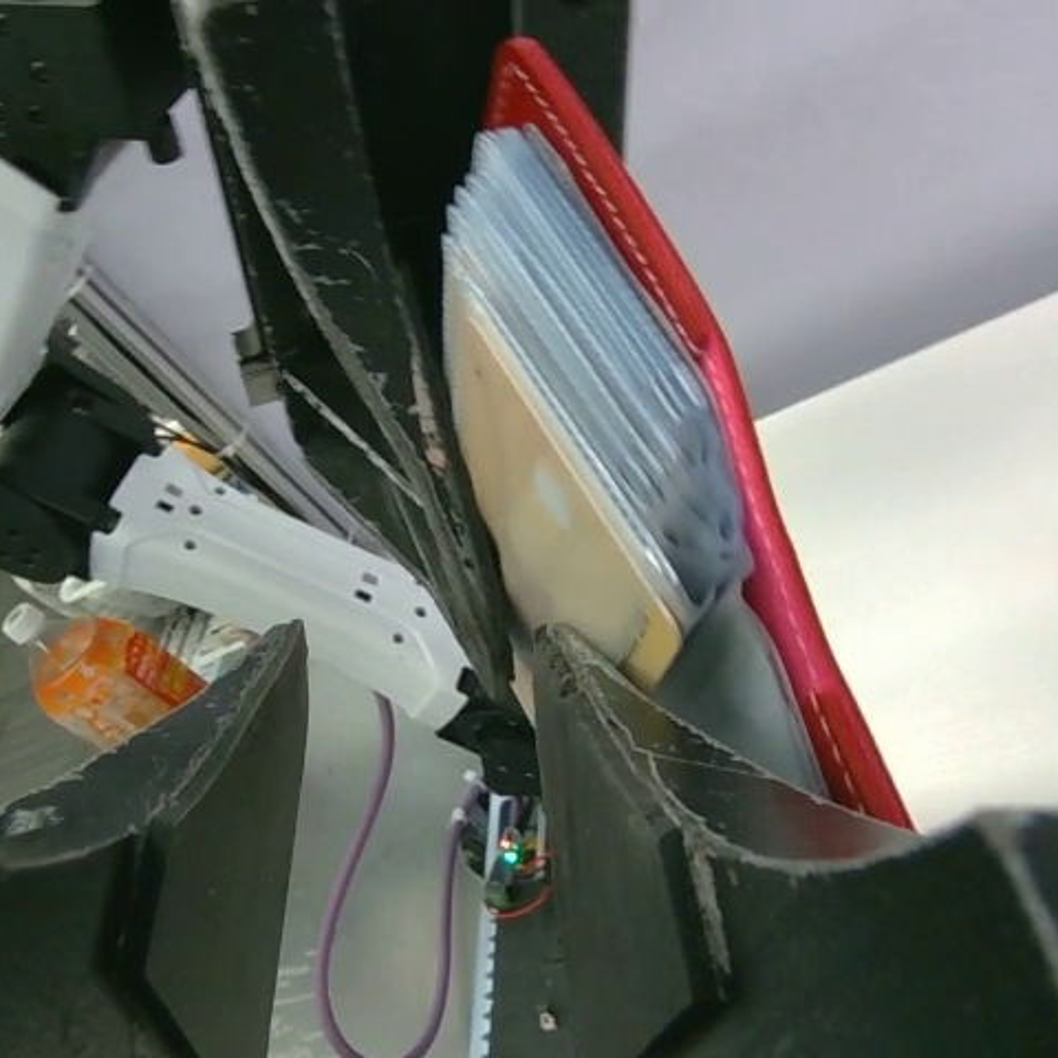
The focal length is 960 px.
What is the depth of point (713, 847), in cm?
6.6
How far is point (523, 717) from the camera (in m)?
0.46
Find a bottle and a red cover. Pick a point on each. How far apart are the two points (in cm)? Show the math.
Bottle: at (113, 682), depth ≈ 77.2 cm
Red cover: at (534, 100), depth ≈ 13.2 cm
Offset in the image plane ≈ 32.6 cm
Depth offset = 77.2 − 13.2 = 64.0 cm
Total distance = √(offset in the image plane² + depth offset²) = √(32.6² + 64.0²) = 71.8 cm
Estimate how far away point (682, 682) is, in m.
0.12
